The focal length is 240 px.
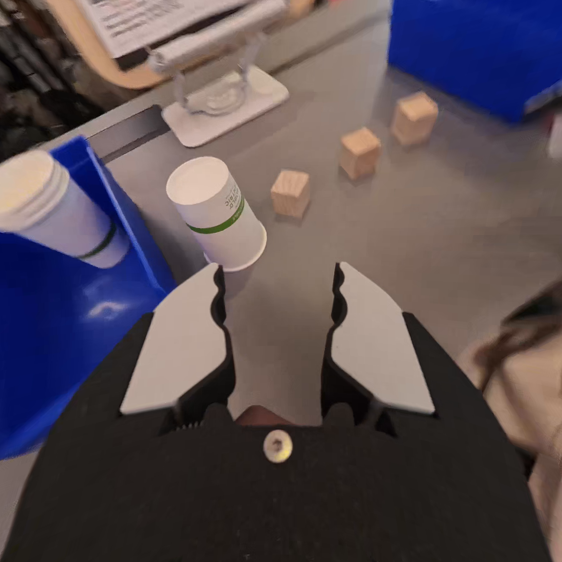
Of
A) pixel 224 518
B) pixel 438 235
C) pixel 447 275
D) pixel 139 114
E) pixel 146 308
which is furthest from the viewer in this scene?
pixel 139 114

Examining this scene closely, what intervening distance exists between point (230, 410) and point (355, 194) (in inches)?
12.04

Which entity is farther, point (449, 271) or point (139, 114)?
point (139, 114)

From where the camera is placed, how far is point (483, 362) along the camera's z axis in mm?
292

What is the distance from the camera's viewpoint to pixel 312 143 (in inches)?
15.08

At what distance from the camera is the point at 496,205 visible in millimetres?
283

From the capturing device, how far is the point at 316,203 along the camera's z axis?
0.330 m

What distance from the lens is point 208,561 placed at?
1.42 inches

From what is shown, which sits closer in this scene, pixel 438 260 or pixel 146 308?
pixel 438 260

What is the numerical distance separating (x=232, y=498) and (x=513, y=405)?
0.330 m

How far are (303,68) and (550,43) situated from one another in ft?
1.244

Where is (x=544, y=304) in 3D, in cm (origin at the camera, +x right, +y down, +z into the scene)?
(40.5, 3.5, 36.3)

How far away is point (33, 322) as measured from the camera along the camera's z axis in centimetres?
31.1

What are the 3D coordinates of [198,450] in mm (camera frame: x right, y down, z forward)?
(-17, 34, 48)

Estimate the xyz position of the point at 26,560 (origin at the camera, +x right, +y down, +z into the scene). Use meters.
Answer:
(-0.041, 0.045, 0.039)

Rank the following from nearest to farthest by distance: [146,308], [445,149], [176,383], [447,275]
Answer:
[176,383], [447,275], [146,308], [445,149]

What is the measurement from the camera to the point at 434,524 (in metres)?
0.039

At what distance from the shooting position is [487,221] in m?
0.277

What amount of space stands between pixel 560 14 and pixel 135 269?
2.402ft

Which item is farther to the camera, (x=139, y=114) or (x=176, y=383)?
(x=139, y=114)

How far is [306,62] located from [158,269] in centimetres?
53.8

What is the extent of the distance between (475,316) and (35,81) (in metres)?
2.860

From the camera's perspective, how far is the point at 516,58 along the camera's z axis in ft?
0.935
